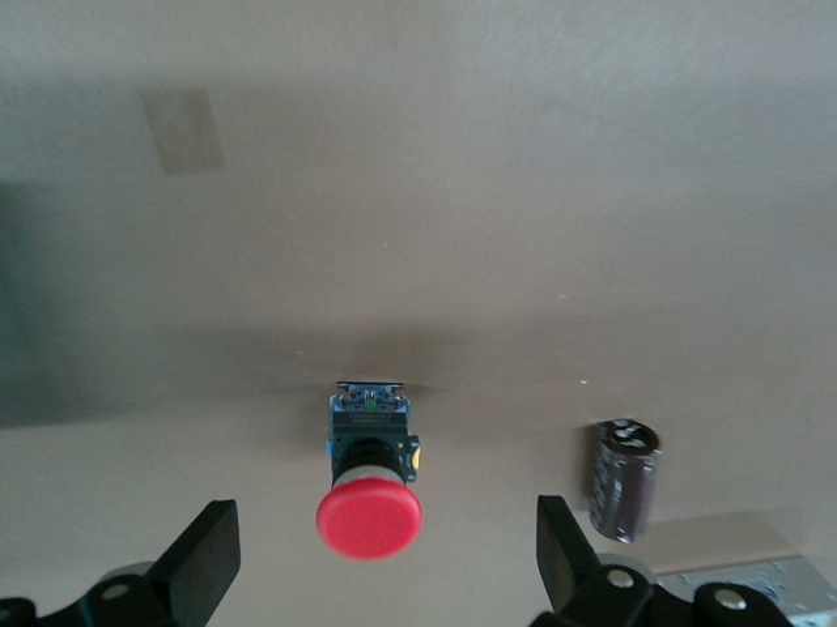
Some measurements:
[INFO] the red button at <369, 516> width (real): 3.9 cm
